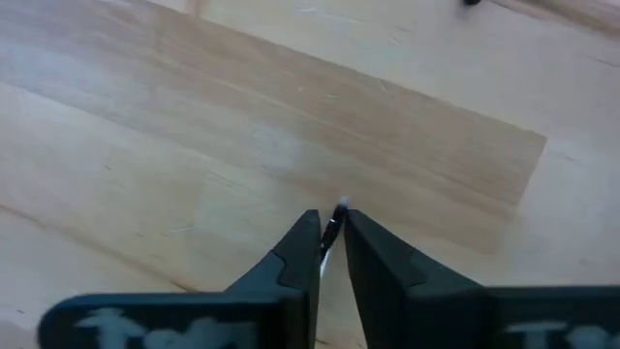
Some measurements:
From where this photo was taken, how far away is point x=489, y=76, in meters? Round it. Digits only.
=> 0.10
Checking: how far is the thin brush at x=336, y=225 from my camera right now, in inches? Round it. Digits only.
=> 4
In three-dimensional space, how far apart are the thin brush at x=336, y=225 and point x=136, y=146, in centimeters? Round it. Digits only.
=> 8
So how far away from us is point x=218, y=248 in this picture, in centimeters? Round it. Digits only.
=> 12
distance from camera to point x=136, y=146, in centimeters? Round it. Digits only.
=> 11
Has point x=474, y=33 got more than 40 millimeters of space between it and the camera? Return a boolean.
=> true
